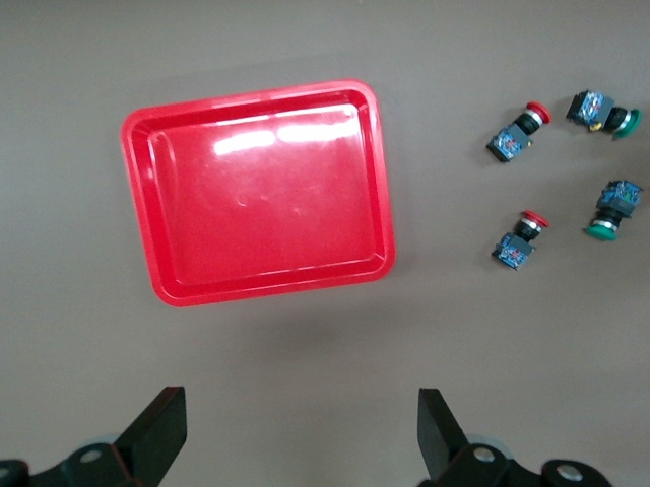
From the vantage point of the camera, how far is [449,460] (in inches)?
4.43

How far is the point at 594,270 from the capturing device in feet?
1.851

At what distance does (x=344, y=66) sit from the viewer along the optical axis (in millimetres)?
515

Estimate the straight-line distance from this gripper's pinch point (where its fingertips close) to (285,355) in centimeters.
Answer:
42.7

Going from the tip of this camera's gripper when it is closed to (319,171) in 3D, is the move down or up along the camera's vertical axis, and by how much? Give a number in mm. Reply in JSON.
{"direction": "up", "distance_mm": 165}

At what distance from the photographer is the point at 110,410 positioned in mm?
587

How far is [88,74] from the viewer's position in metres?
0.511

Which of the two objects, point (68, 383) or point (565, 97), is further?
point (68, 383)

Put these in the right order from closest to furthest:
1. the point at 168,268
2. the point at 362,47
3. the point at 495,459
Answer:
the point at 495,459
the point at 362,47
the point at 168,268

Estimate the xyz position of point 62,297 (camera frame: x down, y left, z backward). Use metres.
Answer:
(0.071, 0.380, -0.558)

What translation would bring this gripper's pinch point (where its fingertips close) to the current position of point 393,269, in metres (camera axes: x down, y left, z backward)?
(-0.032, -0.103, -0.395)

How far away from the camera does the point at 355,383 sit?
58.5cm

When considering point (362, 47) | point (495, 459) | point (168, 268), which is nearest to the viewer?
point (495, 459)

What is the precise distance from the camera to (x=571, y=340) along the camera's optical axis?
58.0cm

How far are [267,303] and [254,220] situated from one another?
0.121 m

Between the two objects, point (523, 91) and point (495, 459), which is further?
point (523, 91)

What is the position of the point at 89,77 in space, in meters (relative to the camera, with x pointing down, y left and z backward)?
(-0.224, 0.313, -0.512)

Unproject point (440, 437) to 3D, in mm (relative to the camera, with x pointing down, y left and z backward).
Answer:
(58, -34, -119)

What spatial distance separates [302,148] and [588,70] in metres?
0.396

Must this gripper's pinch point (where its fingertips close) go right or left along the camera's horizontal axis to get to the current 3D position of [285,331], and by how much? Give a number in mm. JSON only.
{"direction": "left", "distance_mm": 51}

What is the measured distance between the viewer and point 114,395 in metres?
0.583

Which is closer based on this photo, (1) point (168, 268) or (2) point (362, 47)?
(2) point (362, 47)

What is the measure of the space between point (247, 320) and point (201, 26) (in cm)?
39.8

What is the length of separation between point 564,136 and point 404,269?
0.928 feet

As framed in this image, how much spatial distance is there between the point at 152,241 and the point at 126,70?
0.227 meters

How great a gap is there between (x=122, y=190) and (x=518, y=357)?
617 mm

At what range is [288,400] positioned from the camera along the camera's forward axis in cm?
58.8
